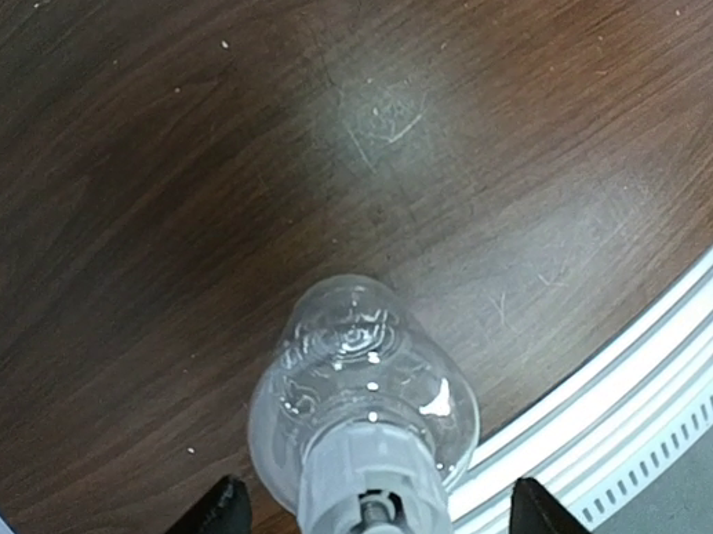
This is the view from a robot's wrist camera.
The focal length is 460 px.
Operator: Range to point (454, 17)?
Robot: 24.8 centimeters.
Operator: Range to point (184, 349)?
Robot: 25.8 centimeters.
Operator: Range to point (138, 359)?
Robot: 25.8 centimeters.
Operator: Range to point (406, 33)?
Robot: 24.8 centimeters.
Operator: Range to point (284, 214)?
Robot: 25.4 centimeters.
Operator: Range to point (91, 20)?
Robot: 23.8 centimeters.
